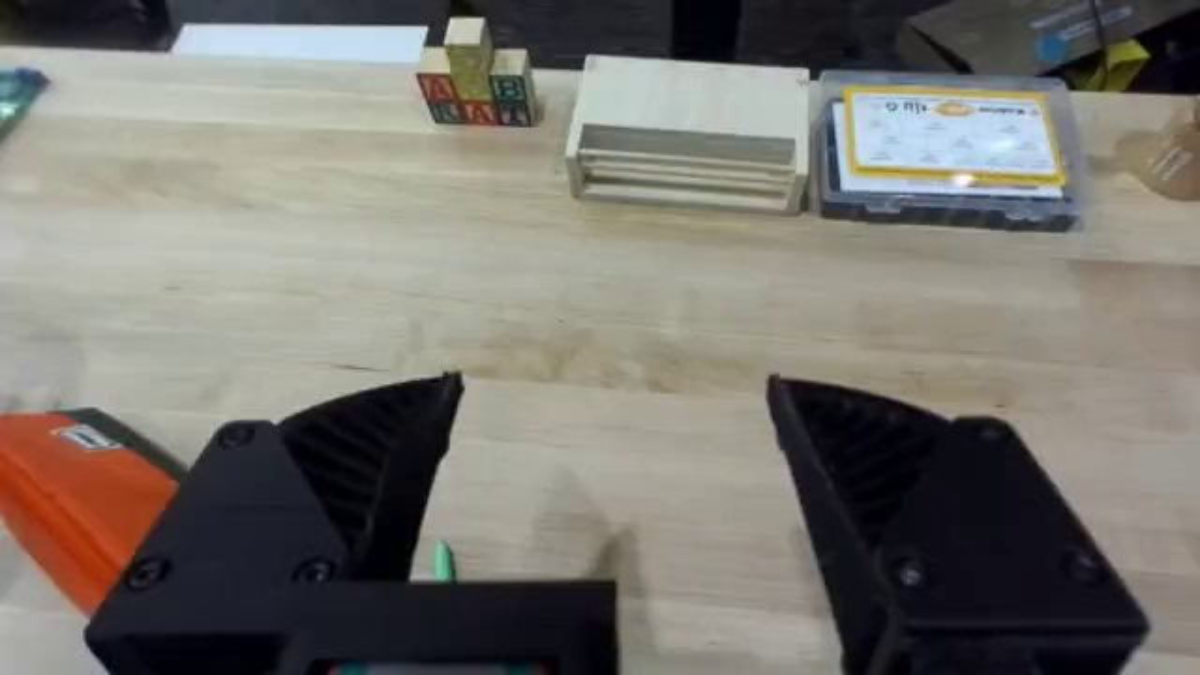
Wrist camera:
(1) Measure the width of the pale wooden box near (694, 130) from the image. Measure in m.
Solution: Maybe 0.120 metres.
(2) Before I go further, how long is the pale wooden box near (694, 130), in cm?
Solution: Best guess, 18.3 centimetres.
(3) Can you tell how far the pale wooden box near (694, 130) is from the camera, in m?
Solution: 0.535 metres or so.
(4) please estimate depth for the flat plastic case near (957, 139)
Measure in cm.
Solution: That's 53.6 centimetres.
